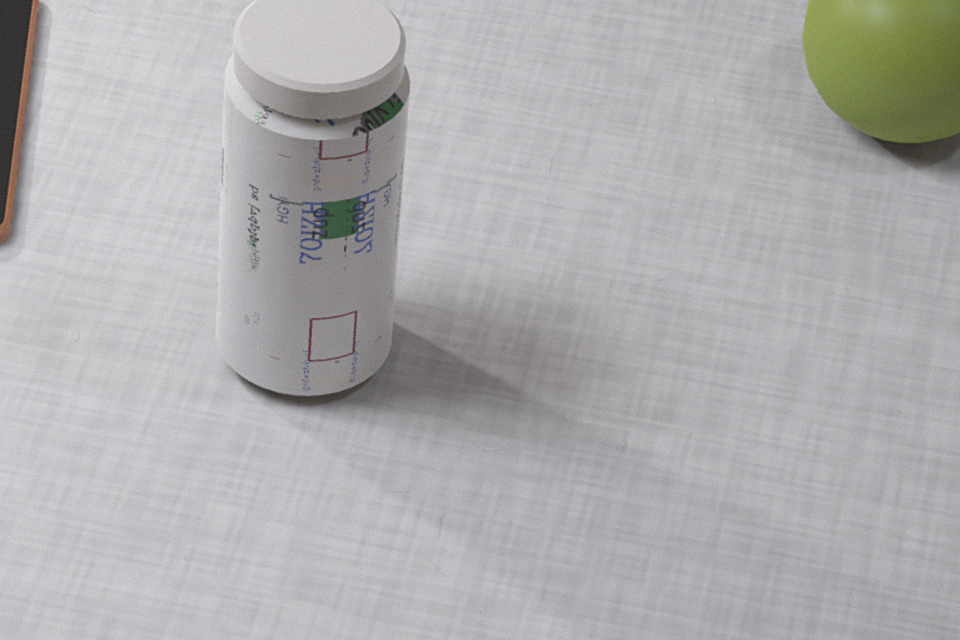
how far apart the spot at column 146, row 229 and the jar at column 311, row 192
(in m) Tell me briefly. I get 0.15 m.
what is distance of the jar at column 311, row 192 to the camera
(in m) Tell me briefly. Somewhere near 1.29 m.
Please determine how far apart the spot at column 783, row 335 and the spot at column 835, row 366 are. (in m) Tell me briefly. Close to 0.02 m.
Say how far the spot at column 261, row 268 is from the spot at column 241, row 79. (in m) Tell me briefly. I'd say 0.07 m.
What is the direct line distance between the spot at column 435, row 397 and the spot at column 829, row 9 (m)? Tell me briefly. About 0.22 m apart.
